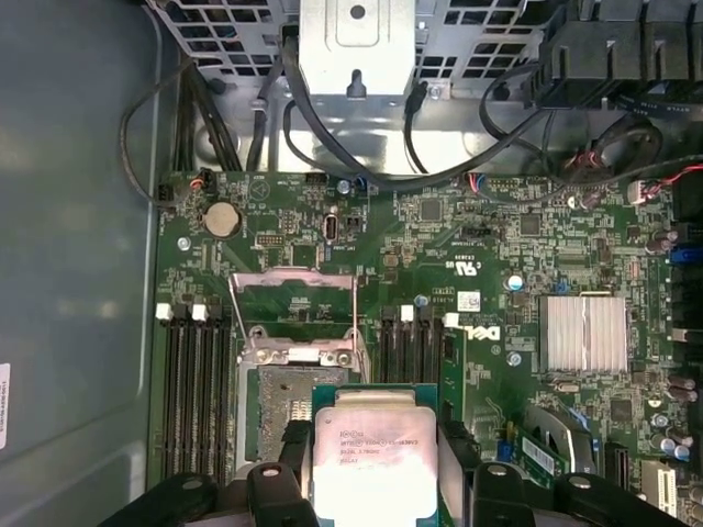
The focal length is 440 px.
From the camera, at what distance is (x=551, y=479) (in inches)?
7.34

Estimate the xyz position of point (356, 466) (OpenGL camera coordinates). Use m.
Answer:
(0.003, -0.068, -0.150)

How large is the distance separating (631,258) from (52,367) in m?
0.30

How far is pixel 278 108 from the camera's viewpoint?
0.28 meters

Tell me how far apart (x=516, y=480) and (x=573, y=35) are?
0.18 meters

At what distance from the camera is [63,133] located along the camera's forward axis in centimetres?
17.7

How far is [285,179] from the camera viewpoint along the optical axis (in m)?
0.26

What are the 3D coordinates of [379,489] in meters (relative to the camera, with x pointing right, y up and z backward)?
(0.011, -0.076, -0.150)

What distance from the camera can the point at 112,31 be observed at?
212 millimetres

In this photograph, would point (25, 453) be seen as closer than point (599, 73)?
Yes

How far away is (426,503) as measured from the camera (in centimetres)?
15.2

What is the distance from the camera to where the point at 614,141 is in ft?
0.80

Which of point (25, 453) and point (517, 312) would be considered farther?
point (517, 312)

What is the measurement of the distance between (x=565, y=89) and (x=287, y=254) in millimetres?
164

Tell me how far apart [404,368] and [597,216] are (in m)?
0.14

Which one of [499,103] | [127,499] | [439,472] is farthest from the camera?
[499,103]

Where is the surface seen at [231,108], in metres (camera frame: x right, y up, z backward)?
(-0.076, 0.104, -0.281)

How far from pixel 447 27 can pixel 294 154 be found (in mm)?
113

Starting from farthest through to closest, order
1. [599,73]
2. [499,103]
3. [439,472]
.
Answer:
[499,103], [599,73], [439,472]

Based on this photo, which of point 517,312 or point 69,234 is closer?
point 69,234

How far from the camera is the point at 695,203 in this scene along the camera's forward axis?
241 mm

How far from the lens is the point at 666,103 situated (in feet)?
0.59

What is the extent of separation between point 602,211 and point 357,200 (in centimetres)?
14.4
